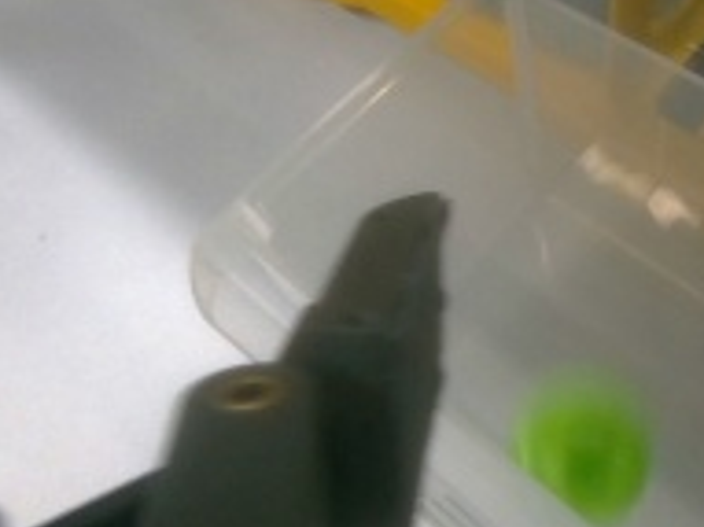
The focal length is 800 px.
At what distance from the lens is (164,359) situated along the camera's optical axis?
236mm

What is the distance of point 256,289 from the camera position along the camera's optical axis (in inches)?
4.45

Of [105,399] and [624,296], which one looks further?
[105,399]

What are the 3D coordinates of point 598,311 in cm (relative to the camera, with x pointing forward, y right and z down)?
(21.2, 6.7, 1.3)

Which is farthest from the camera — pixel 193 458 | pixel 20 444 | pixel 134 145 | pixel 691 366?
pixel 134 145

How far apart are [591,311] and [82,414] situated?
0.138 meters

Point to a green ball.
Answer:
(580, 447)

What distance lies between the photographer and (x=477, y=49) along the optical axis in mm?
152

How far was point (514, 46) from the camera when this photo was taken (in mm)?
157

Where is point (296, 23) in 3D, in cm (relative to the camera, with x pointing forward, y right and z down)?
(29.1, -1.9, -8.6)

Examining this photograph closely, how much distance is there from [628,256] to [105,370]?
147mm

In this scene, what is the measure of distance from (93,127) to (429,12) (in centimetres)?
11.9

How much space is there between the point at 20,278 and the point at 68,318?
0.023 metres

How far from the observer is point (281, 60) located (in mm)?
283

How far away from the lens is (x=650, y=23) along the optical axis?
0.198 m

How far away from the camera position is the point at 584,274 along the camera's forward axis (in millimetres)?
217

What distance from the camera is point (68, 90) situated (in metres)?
0.297

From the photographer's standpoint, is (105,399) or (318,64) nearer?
(105,399)
